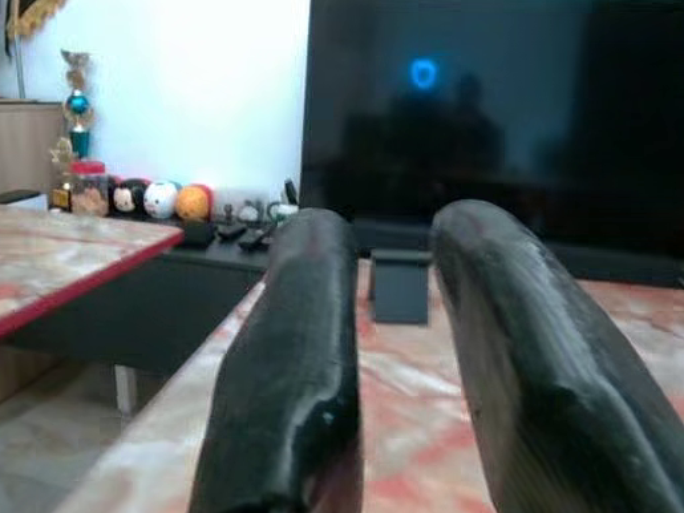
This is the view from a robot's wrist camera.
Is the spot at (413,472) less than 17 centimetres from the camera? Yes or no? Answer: no
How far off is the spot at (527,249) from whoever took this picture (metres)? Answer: It's about 0.077 metres away.
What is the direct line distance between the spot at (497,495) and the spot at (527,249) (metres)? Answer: Roughly 0.039 metres.
